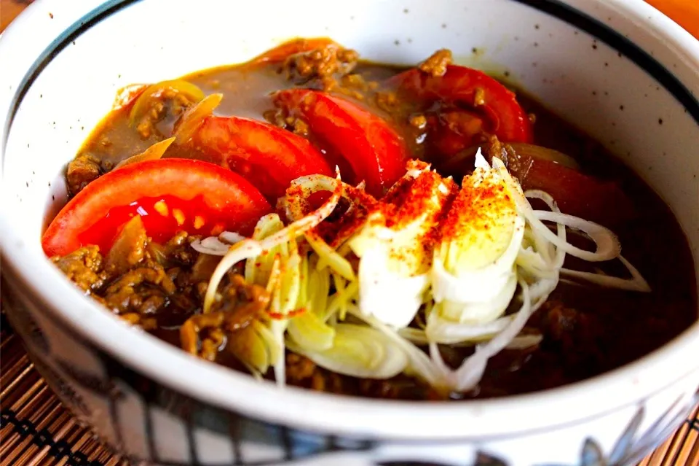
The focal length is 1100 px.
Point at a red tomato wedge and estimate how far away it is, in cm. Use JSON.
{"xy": [157, 204], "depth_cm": 23.3}
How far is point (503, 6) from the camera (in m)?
0.28
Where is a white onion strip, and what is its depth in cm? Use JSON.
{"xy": [271, 241], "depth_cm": 21.7}
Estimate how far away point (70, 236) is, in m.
0.23
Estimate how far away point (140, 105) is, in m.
0.27
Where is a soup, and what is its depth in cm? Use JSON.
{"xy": [370, 231], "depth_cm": 21.6}
